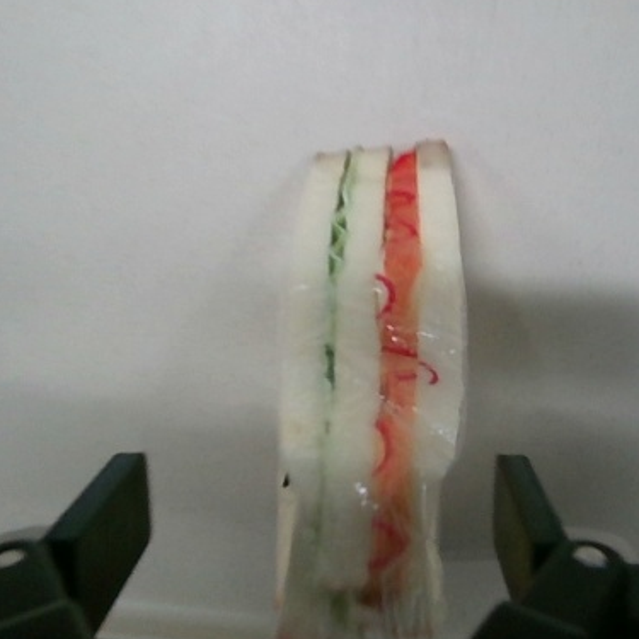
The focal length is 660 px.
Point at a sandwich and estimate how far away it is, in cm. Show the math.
Pixel: (372, 406)
Opposite edges: (280, 399), (464, 401)
Size in pixels = sqrt((464 - 280)^2 + (401 - 399)^2) = 184 px
True size: about 4.7 cm
Depth = focal length * true size / size in pixels = 660 * 4.7 / 184 = 16.9 cm
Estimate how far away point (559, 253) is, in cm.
22.9
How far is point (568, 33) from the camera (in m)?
0.218
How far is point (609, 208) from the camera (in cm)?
22.5
